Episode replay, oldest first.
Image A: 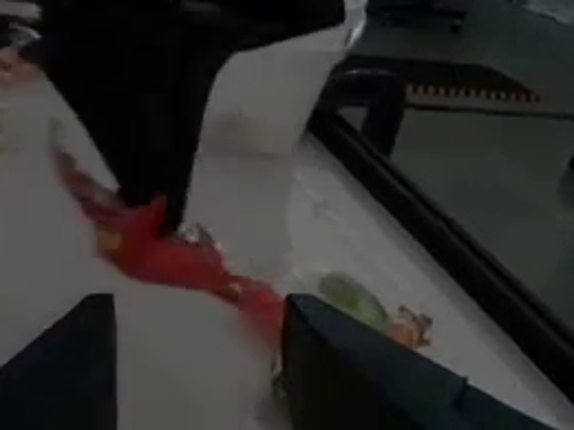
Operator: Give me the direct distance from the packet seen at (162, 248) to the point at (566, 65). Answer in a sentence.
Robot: I'd say 4.55 m.
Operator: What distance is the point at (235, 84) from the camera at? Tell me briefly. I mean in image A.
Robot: About 0.48 m.
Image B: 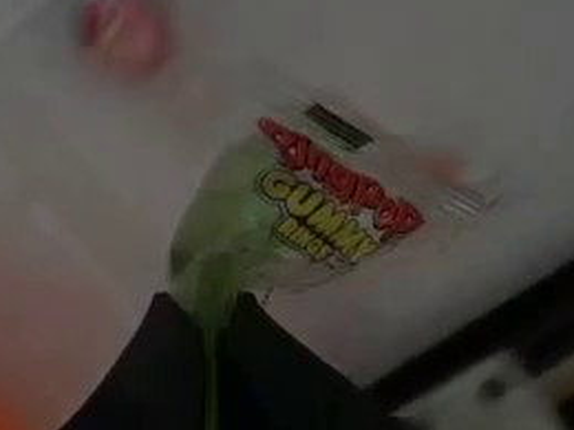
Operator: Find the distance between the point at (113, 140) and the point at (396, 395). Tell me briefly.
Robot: Around 0.14 m, point to point.
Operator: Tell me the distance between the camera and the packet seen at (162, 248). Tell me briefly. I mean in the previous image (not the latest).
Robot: Maybe 0.24 m.
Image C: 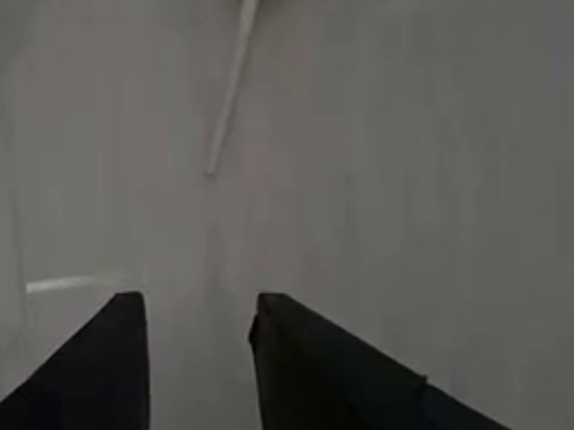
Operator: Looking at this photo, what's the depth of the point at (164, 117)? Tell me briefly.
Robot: 0.18 m, roughly.
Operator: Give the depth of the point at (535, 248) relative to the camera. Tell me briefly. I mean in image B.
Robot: Approximately 0.27 m.
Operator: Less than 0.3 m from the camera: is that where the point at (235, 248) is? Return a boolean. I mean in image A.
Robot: False
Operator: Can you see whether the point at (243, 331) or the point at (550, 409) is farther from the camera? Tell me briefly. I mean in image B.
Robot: the point at (550, 409)
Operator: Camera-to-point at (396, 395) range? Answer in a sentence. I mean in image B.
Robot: It's roughly 0.27 m from the lens.
